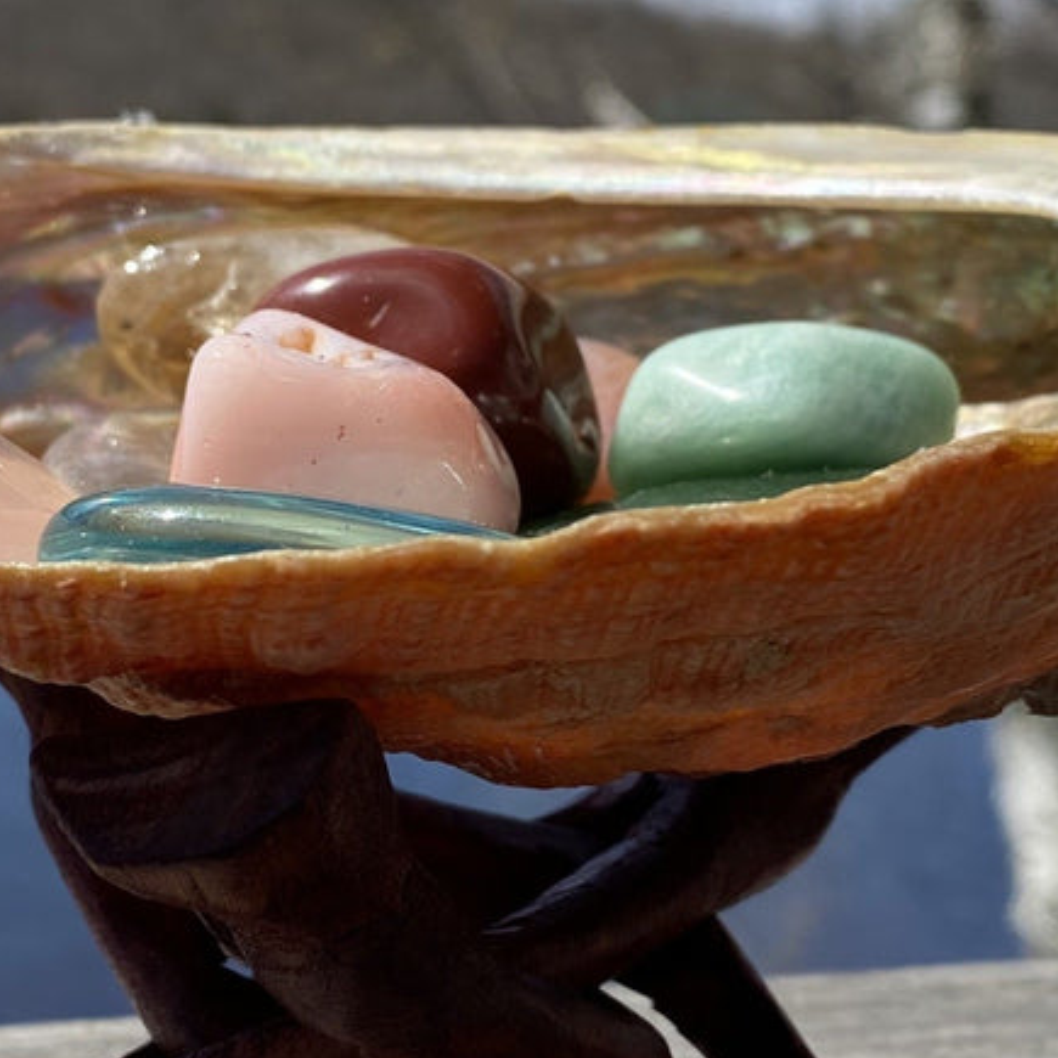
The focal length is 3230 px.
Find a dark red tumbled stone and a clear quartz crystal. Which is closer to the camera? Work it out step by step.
Dark red tumbled stone: at (470, 351), depth: about 24.3 cm
Clear quartz crystal: at (205, 293), depth: about 28.0 cm
Comparison: 24.3 < 28.0
Answer: dark red tumbled stone
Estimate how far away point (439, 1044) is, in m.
0.236
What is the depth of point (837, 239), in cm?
29.5
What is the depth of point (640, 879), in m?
0.254
